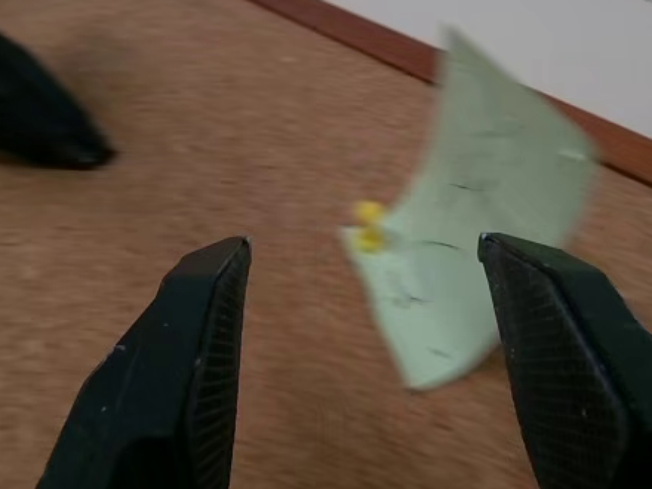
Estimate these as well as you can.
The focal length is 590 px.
Find the distance between the yellow pushpin at (x=365, y=224) and the camera.
Answer:
~16.5cm
Give the depth of the surface at (x=633, y=257) relative to the camera.
Answer:
~15.3cm
Check which of the surface at (x=314, y=418) and the surface at (x=621, y=409) is farther from the camera.
Answer:
the surface at (x=314, y=418)
